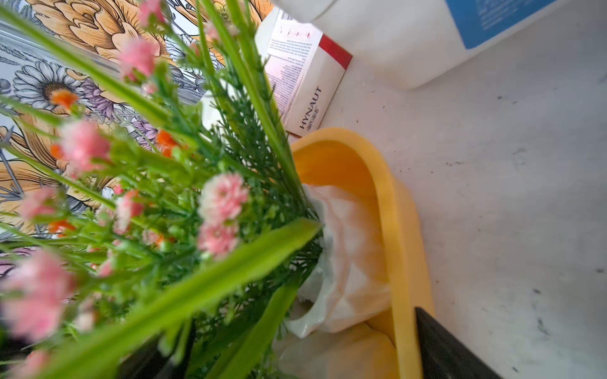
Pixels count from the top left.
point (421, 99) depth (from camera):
6.1 inches.
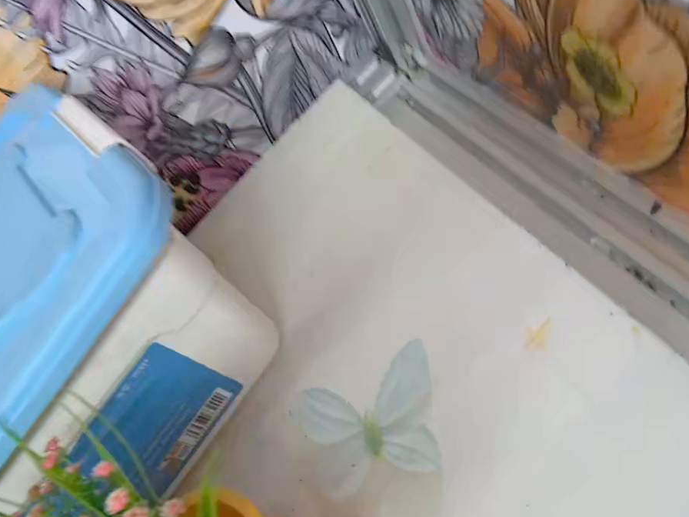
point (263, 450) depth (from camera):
15.0 inches.
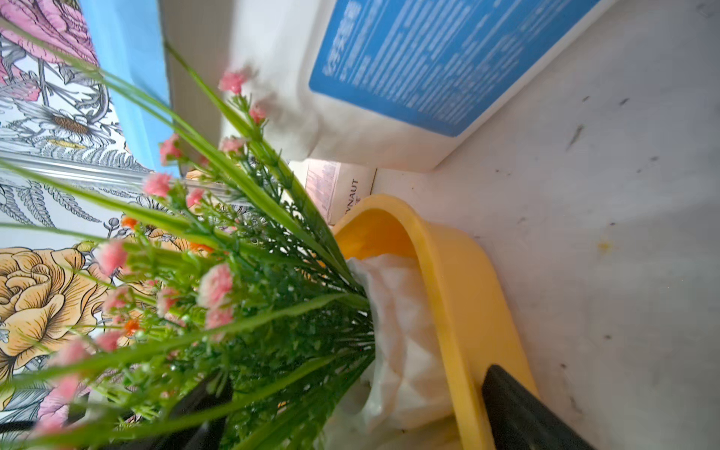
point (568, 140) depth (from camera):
4.7 inches.
